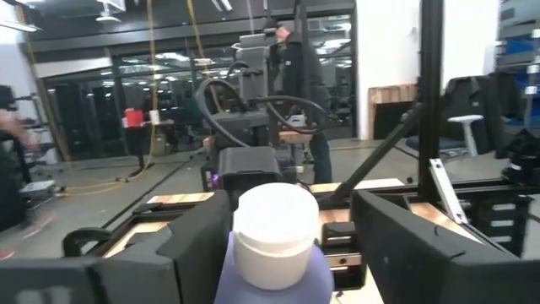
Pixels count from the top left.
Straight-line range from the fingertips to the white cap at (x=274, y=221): 18 millimetres.
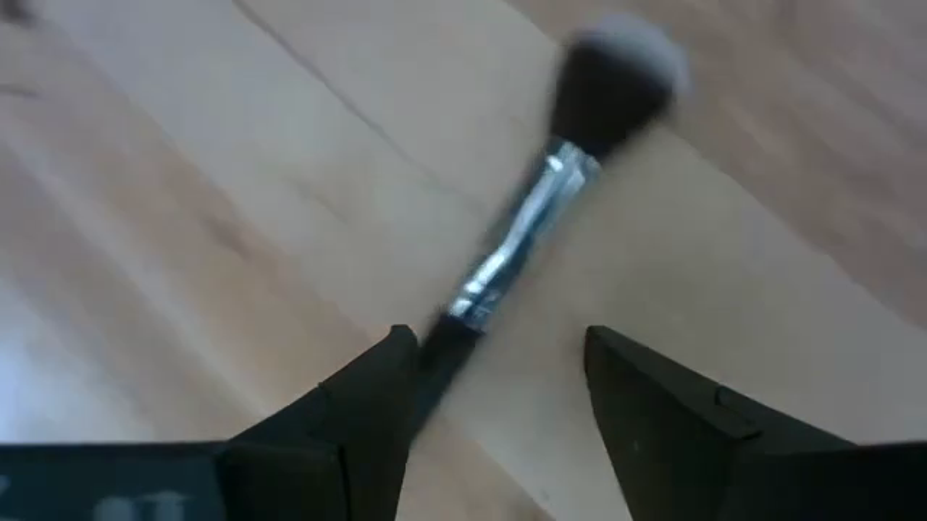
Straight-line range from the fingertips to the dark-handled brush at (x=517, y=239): 26 millimetres.
